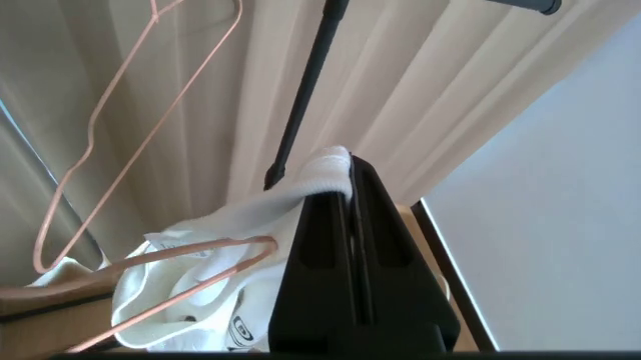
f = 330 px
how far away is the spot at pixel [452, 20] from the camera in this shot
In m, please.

The spot at pixel [452, 20] sits about 0.621 meters away.

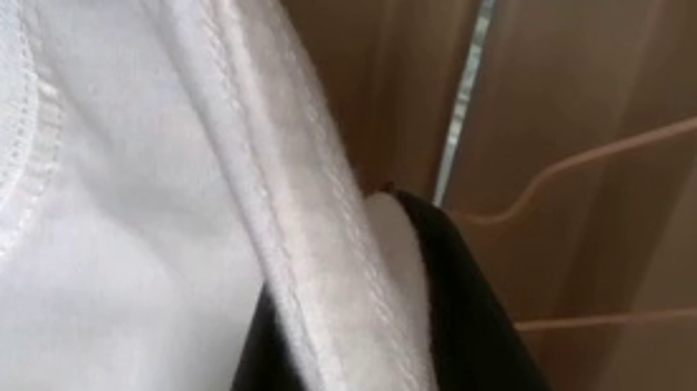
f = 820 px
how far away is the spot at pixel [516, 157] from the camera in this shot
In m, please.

The spot at pixel [516, 157] sits about 0.701 meters away.

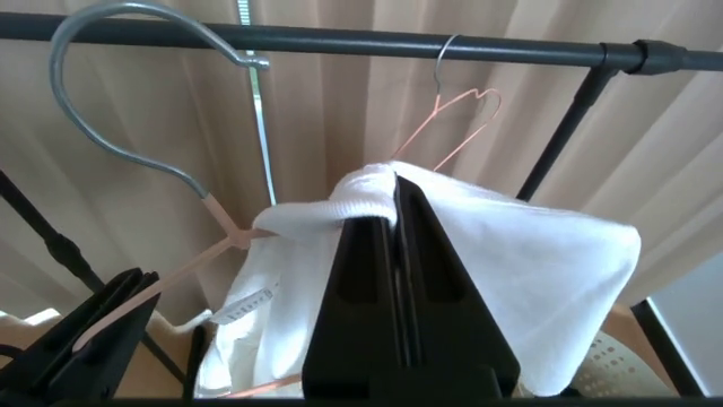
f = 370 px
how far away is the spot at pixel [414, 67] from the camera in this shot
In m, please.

The spot at pixel [414, 67] sits about 0.571 meters away.

